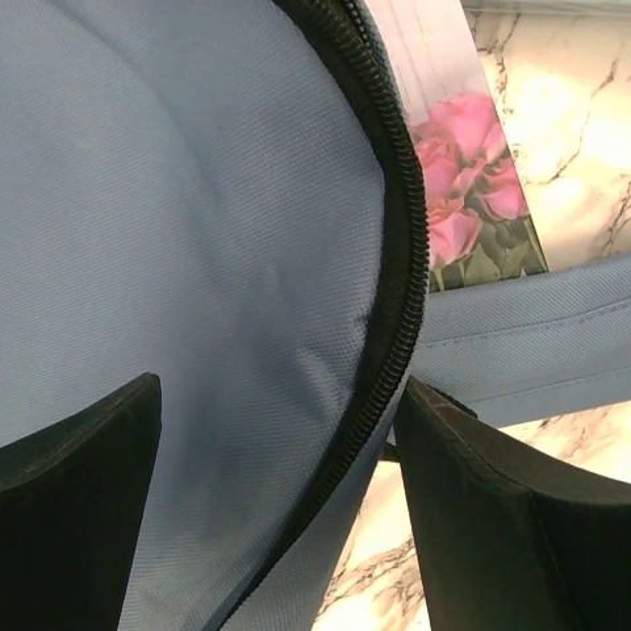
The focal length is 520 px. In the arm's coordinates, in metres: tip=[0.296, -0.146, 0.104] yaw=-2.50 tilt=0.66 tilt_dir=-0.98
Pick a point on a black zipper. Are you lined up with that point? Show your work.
Black zipper: pixel (401, 263)
Spot straight below the gripper: (277, 383)
Offset right in the image ≈ 0.032 m
Offset up in the image ≈ 0.037 m
Image right, in the arm's axes = (cos(yaw), sin(yaw)) = (cos(-2.50), sin(-2.50)) = (-0.801, -0.598)
Image up, in the arm's axes = (-sin(yaw), cos(yaw)) = (0.598, -0.801)
Move = offset right × image right + offset up × image up = 0.032 × (-0.801, -0.598) + 0.037 × (0.598, -0.801) = (-0.004, -0.049) m
Goal = tip + move = (0.296, -0.146) + (-0.004, -0.049) = (0.292, -0.195) m
Length of the move = √((-0.004)² + (-0.049)²) = 0.049 m
Lined up (within 0.02 m)? 0.049 ≥ 0.02, so no
